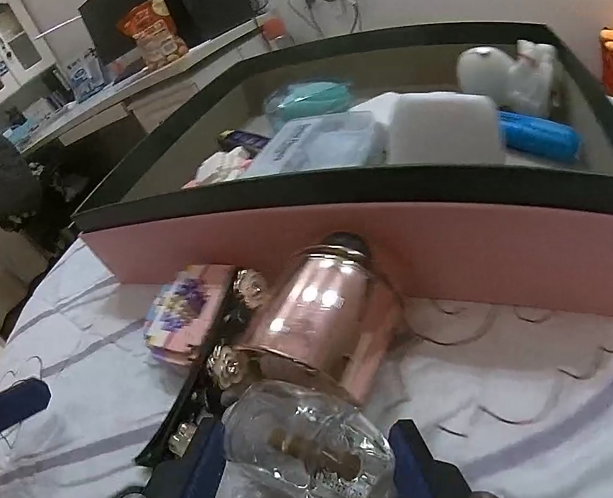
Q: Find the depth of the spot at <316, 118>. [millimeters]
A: About 223 millimetres
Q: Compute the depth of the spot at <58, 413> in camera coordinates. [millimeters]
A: About 168 millimetres
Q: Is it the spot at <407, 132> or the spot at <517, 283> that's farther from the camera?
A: The spot at <407, 132>
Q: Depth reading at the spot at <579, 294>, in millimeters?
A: About 114 millimetres
